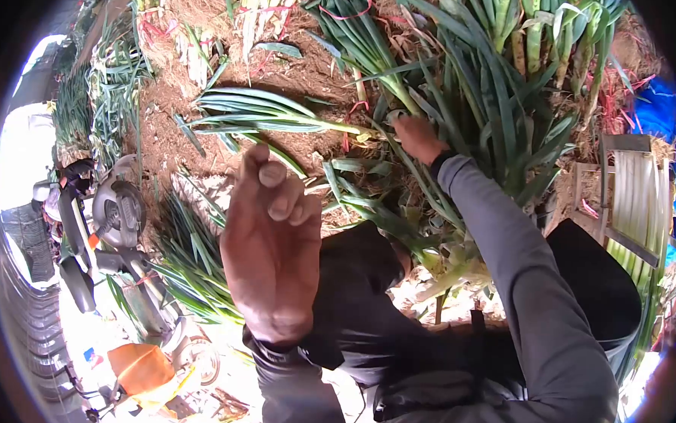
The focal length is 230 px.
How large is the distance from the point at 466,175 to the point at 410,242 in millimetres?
262

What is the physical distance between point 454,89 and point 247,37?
2.091ft

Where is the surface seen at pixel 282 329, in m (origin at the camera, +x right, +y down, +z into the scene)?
(-0.049, 0.103, 0.182)

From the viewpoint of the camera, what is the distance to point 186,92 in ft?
2.319

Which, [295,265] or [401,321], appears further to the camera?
[401,321]

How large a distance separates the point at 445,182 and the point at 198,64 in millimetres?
913

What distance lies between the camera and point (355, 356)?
0.312 meters

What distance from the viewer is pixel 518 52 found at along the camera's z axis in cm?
33.9

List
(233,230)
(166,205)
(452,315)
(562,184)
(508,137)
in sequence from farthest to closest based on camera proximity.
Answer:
(166,205), (452,315), (562,184), (508,137), (233,230)

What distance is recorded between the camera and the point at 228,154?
749 millimetres

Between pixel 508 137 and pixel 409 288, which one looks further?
pixel 409 288

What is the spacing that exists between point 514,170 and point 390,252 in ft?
1.128

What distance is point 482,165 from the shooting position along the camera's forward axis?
1.410ft

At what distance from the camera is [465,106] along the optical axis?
44.2cm

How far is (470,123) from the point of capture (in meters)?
0.452

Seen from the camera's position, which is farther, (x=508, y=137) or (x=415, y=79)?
(x=415, y=79)

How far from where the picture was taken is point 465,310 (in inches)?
25.20

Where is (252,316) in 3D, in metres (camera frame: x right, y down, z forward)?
(-0.070, 0.085, 0.167)

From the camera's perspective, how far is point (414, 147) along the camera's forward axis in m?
0.428

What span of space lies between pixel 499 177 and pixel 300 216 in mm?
460

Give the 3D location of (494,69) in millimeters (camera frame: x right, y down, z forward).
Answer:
(339, -317, 354)

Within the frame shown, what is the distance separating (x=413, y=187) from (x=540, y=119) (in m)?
0.432

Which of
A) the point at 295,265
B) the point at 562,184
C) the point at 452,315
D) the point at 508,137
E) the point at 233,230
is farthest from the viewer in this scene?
the point at 452,315
